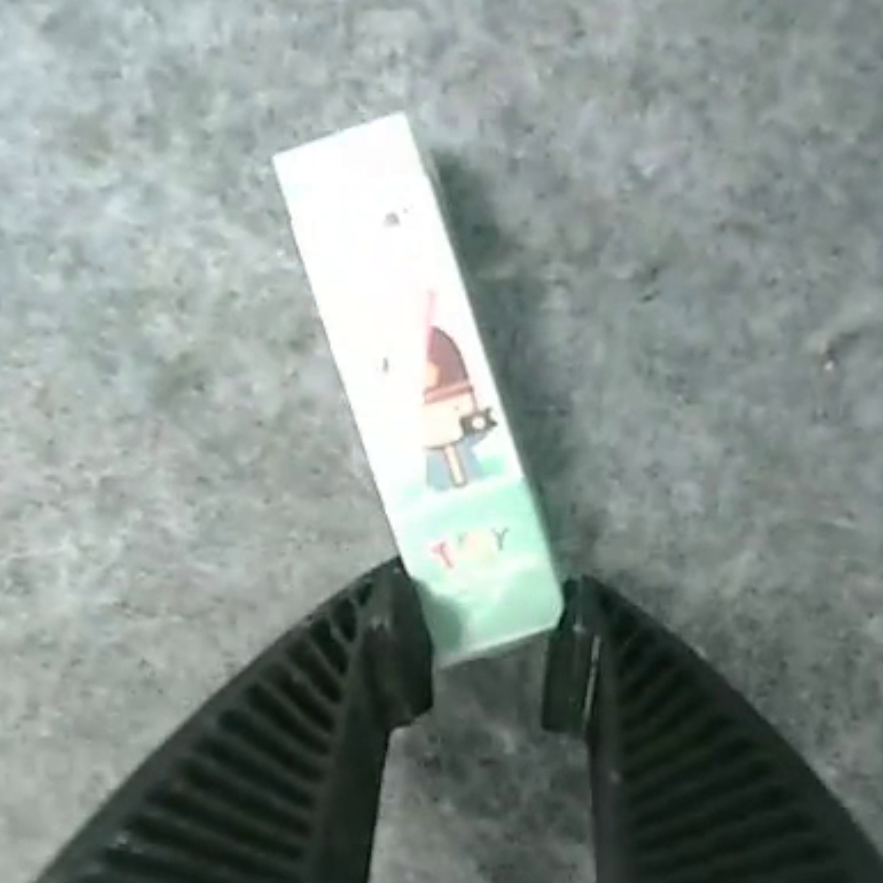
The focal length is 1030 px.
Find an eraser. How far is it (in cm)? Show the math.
Pixel: (361, 189)
Endpoints: (341, 133), (502, 645)
Span in the image = sqrt((502 - 341)^2 + (645 - 133)^2) = 537 px
True span: about 5.8 cm
Depth = focal length * true span / span in the image = 1030 * 5.8 / 537 = 11.1 cm
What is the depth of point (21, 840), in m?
0.12
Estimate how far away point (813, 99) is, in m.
0.13
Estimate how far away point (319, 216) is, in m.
0.11
